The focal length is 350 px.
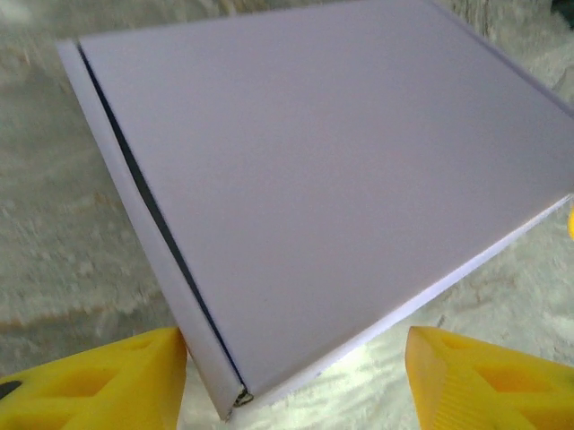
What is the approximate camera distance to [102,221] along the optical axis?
16.4 centimetres

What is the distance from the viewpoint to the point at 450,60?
0.164 m

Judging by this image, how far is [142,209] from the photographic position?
95 millimetres

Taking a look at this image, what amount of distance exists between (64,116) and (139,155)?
8.4cm

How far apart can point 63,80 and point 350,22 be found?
134mm

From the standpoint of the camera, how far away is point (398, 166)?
12.1cm

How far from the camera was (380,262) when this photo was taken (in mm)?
99

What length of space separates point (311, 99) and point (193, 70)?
44mm

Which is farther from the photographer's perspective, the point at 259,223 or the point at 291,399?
the point at 291,399

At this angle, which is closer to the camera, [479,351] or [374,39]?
[479,351]

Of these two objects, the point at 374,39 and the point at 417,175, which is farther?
the point at 374,39

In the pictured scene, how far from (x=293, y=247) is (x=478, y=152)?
3.42 inches

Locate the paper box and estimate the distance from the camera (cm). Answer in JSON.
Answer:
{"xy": [331, 179], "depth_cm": 11.2}

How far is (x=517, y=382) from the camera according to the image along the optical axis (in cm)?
7.0

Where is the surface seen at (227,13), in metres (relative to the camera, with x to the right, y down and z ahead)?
(-0.036, -0.112, 0.194)

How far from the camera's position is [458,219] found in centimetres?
11.4

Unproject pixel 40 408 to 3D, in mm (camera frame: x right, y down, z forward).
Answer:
(-41, 32, 58)

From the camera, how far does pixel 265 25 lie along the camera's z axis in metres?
0.149
